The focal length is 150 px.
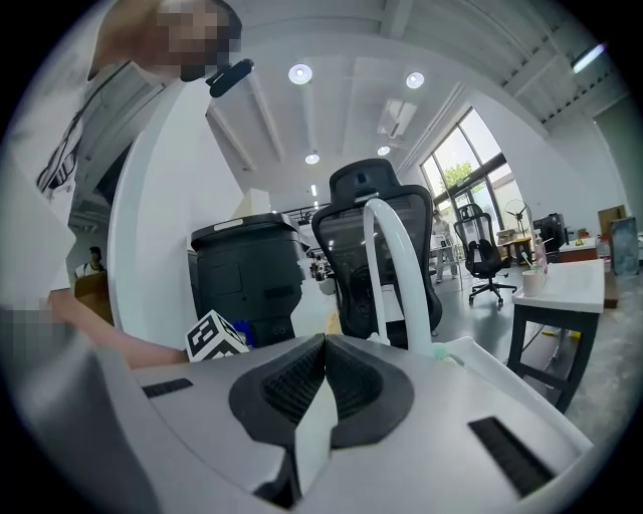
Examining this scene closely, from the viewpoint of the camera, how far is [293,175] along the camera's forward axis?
608.6 centimetres

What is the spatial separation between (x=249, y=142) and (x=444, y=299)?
7579mm

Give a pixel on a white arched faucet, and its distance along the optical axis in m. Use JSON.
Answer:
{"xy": [397, 262], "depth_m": 0.093}

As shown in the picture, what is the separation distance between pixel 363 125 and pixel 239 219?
21.309ft

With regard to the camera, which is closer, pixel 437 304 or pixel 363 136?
pixel 437 304

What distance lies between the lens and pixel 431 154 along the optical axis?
14.870 ft

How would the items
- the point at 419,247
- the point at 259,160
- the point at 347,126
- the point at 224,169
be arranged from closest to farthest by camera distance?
the point at 419,247 < the point at 224,169 < the point at 347,126 < the point at 259,160

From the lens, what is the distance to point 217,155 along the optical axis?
2104 mm

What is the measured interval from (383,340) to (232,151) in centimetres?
742.6

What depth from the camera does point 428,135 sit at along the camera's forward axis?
3788mm

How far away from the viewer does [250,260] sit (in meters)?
0.602

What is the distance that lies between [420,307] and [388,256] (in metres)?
0.590

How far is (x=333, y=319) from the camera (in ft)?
0.876

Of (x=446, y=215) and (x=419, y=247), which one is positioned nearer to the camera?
(x=419, y=247)

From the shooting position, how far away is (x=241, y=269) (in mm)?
593

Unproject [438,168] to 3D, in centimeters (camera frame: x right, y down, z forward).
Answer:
(430.4, -343.5, 443.3)

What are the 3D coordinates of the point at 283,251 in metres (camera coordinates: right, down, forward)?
(-0.175, -0.032, 0.644)

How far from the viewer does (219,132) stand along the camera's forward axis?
3.842 m
